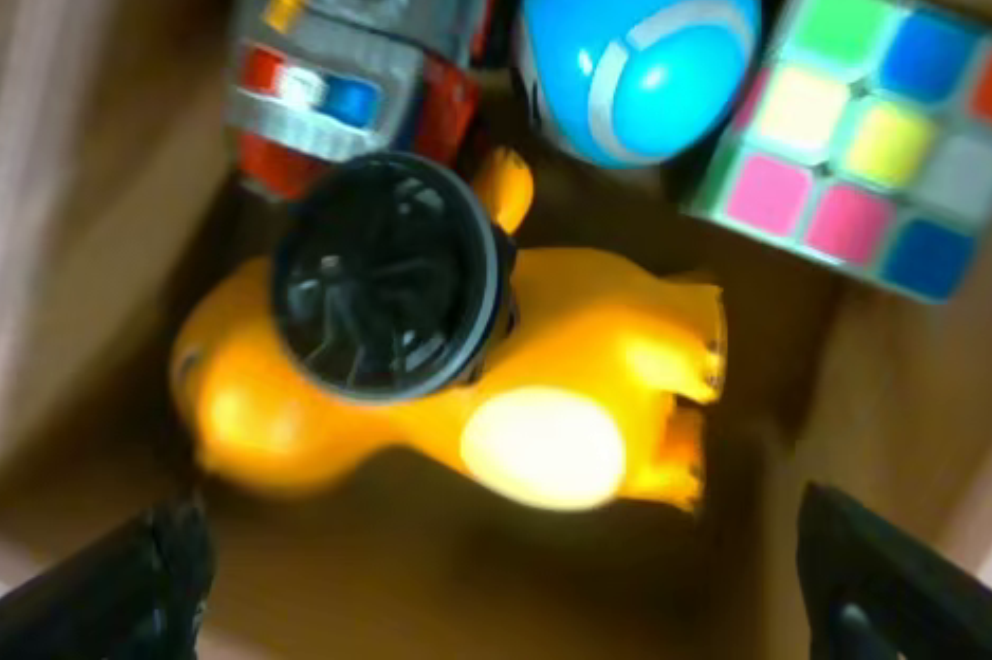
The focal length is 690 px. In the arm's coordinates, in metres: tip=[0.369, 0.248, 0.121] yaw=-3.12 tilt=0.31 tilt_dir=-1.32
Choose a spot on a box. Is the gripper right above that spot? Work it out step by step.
Box: at (883, 386)
Going straight down, the gripper lands at: (503, 410)
Error right in the image ≈ 0.090 m
Error up in the image ≈ 0.001 m
Image right, in the arm's axes = (cos(yaw), sin(yaw)) = (cos(-3.12), sin(-3.12)) = (-1.000, -0.022)
Image up, in the arm's axes = (-sin(yaw), cos(yaw)) = (0.022, -1.000)
Move = error right × image right + error up × image up = 0.090 × (-1.000, -0.022) + 0.001 × (0.022, -1.000) = (-0.090, -0.003) m
Goal = tip + move = (0.369, 0.248) + (-0.090, -0.003) = (0.279, 0.245) m
Length of the move = √((-0.090)² + (-0.003)²) = 0.090 m
Lined up (within 0.02 m)? 0.090 ≥ 0.02, so no
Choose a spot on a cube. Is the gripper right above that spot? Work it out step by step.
Cube: at (874, 144)
Going straight down, the gripper lands at: (503, 410)
Error right in the image ≈ 0.077 m
Error up in the image ≈ 0.056 m
Image right, in the arm's axes = (cos(yaw), sin(yaw)) = (cos(-3.12), sin(-3.12)) = (-1.000, -0.022)
Image up, in the arm's axes = (-sin(yaw), cos(yaw)) = (0.022, -1.000)
Move = error right × image right + error up × image up = 0.077 × (-1.000, -0.022) + 0.056 × (0.022, -1.000) = (-0.076, -0.058) m
Goal = tip + move = (0.369, 0.248) + (-0.076, -0.058) = (0.293, 0.190) m
Length of the move = √((-0.076)² + (-0.058)²) = 0.096 m
Lined up (within 0.02 m)? 0.096 ≥ 0.02, so no
